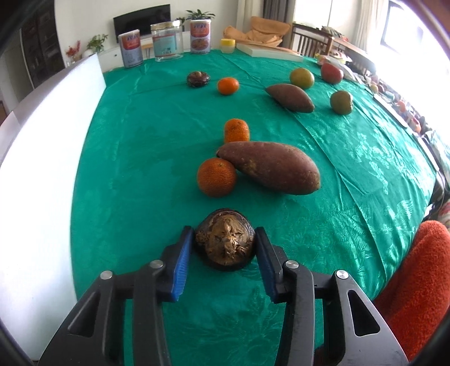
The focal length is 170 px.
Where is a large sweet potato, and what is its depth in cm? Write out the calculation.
Pixel: (280, 167)
Endpoints: (263, 185), (276, 142)
Size in the image = sqrt((276 - 263)^2 + (185 - 142)^2) = 45 px
Physical size: about 3.6 cm
Distance from the camera = focal length * physical size / size in the image = 170 * 3.6 / 45 = 13.6 cm
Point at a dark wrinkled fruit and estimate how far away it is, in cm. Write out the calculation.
Pixel: (225, 235)
Endpoints: (204, 260), (248, 221)
Size in the image = sqrt((248 - 204)^2 + (260 - 221)^2) = 59 px
Physical size: about 3.9 cm
Distance from the camera = focal length * physical size / size in the image = 170 * 3.9 / 59 = 11.2 cm
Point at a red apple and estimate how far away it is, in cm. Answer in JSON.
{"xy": [332, 74], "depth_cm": 33.0}
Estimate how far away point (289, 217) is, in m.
0.139
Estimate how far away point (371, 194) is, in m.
0.154
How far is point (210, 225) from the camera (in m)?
0.111
